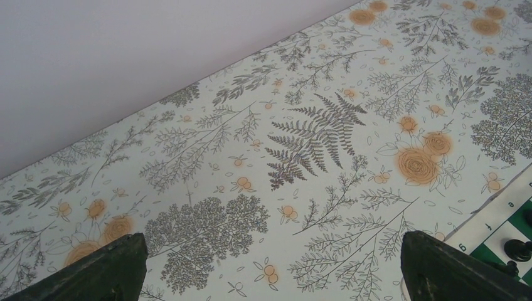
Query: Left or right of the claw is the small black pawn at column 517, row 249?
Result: Right
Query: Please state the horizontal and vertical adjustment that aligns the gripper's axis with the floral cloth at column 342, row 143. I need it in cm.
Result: Right by 8.4 cm / down by 5.7 cm
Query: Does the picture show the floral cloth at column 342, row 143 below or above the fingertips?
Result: Above
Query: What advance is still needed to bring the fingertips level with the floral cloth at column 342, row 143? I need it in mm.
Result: ~222 mm
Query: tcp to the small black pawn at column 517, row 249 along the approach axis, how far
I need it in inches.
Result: ~4.5 in
